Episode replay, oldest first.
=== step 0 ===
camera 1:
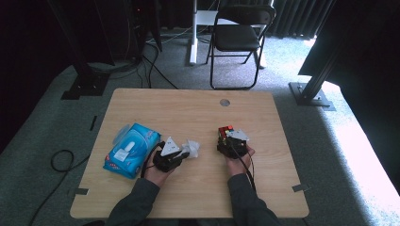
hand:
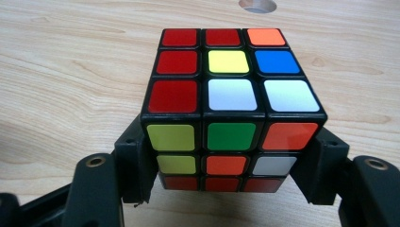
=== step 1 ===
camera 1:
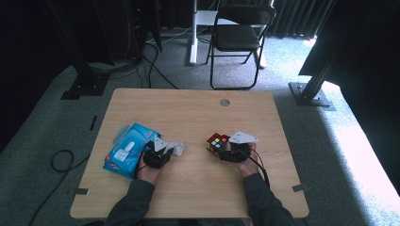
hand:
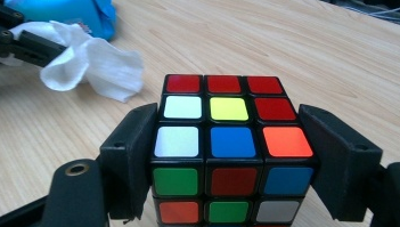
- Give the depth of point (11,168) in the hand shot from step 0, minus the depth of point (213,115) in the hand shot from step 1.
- 4.4 cm.
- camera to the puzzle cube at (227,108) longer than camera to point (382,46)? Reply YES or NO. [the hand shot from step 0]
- NO.
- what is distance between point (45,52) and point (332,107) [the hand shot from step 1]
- 24.8 cm.
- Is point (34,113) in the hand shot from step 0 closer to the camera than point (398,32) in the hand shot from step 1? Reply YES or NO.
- YES.
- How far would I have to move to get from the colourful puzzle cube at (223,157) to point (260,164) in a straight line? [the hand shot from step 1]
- 1.1 cm.
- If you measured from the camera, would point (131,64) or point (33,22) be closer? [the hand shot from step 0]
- Point (131,64).
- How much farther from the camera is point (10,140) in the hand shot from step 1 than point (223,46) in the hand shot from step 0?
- 11.5 cm.
